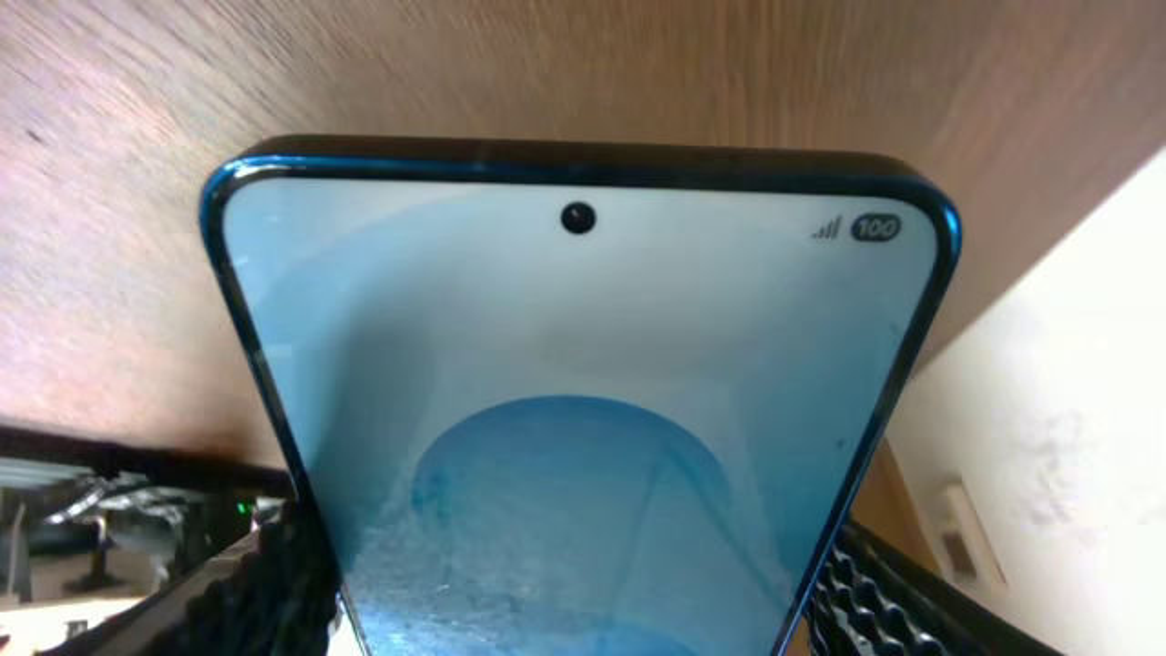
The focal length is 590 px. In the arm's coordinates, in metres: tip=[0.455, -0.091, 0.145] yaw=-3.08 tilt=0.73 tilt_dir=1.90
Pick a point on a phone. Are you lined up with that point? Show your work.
Phone: pixel (580, 336)
Spot straight below the gripper: (578, 538)
Offset right in the picture: about 0.005 m
Offset up in the picture: about 0.041 m
Picture right, in the arm's axes = (cos(yaw), sin(yaw)) = (cos(-3.08), sin(-3.08)) = (-0.998, -0.062)
Picture up, in the arm's axes = (-sin(yaw), cos(yaw)) = (0.062, -0.998)
Move = offset right * picture right + offset up * picture up = 0.005 * (-0.998, -0.062) + 0.041 * (0.062, -0.998) = (-0.002, -0.041) m
New position = tip + move = (0.455, -0.091) + (-0.002, -0.041) = (0.453, -0.132) m
Length of the move = sqrt((-0.002)^2 + (-0.041)^2) = 0.041 m
Lined up (within 0.02 m)? 0.041 >= 0.02, so no
